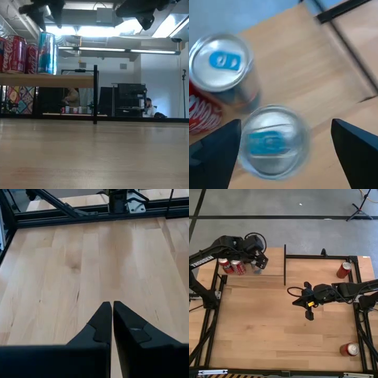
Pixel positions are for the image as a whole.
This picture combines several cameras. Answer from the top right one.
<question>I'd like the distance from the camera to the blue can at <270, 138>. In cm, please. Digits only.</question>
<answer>12.2</answer>
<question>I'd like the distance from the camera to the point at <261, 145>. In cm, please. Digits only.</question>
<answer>12.0</answer>
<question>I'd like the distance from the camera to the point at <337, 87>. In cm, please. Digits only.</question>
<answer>27.5</answer>
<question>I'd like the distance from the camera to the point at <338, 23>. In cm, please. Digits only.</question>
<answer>47.5</answer>
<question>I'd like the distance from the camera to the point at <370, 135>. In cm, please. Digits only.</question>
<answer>8.3</answer>
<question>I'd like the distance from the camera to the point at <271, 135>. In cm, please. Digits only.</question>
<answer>12.3</answer>
